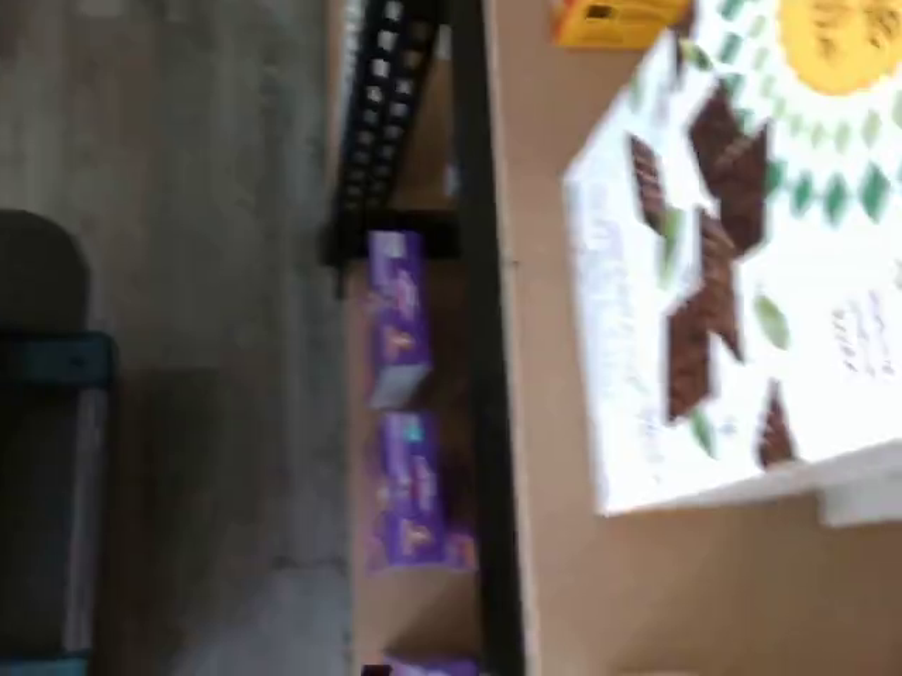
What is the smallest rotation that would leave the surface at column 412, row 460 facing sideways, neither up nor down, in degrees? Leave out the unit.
86
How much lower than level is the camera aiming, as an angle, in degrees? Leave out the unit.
69
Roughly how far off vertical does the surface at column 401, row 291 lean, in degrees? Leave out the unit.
79
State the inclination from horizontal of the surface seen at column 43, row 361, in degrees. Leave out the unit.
1
